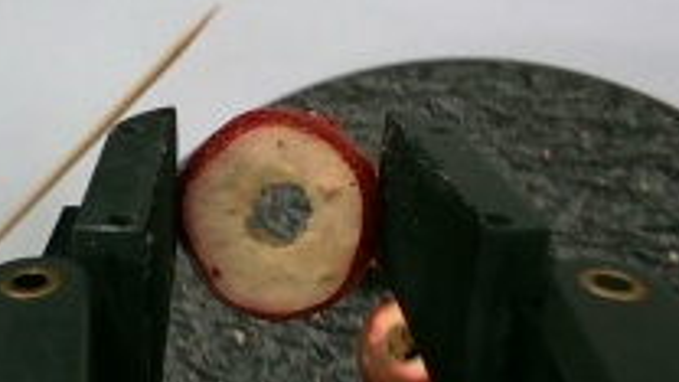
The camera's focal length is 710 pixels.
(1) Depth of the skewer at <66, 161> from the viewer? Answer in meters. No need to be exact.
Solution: 0.31 meters
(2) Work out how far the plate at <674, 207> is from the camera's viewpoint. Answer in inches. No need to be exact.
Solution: 8 inches
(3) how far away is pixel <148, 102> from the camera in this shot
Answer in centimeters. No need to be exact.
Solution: 32 centimeters
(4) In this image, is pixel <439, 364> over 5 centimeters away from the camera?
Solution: yes
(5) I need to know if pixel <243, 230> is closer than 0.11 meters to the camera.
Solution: yes
